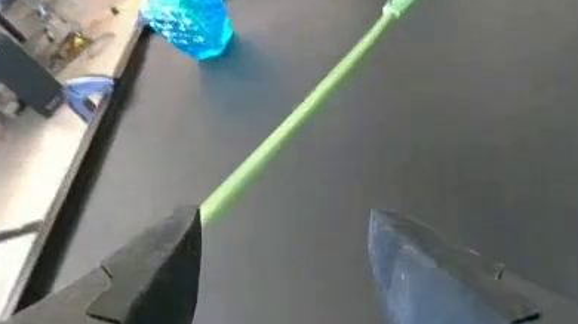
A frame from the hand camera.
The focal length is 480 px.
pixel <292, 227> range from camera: 33 cm
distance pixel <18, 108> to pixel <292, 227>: 410 cm
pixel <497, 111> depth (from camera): 31 cm
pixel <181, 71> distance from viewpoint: 58 cm
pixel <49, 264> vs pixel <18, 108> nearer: Pixel <49, 264>
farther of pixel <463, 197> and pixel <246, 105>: Pixel <246, 105>
